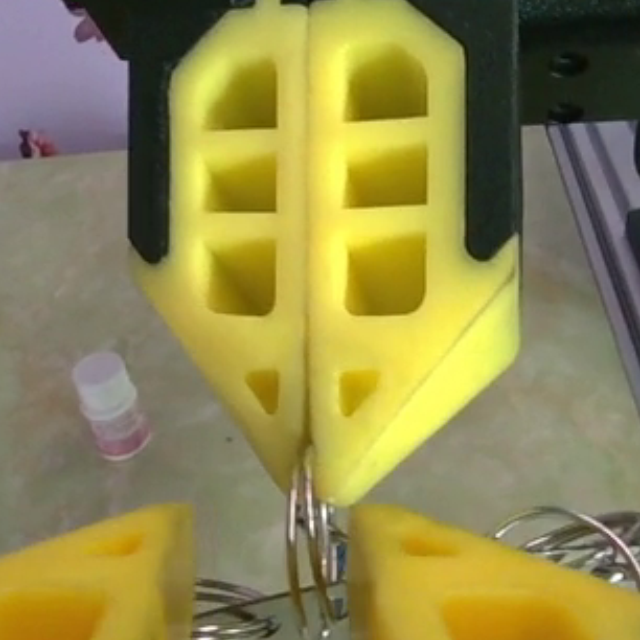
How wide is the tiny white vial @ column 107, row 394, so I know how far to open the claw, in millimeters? About 28 mm
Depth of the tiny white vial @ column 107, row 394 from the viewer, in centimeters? About 40 cm
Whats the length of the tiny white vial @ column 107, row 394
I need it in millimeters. About 56 mm
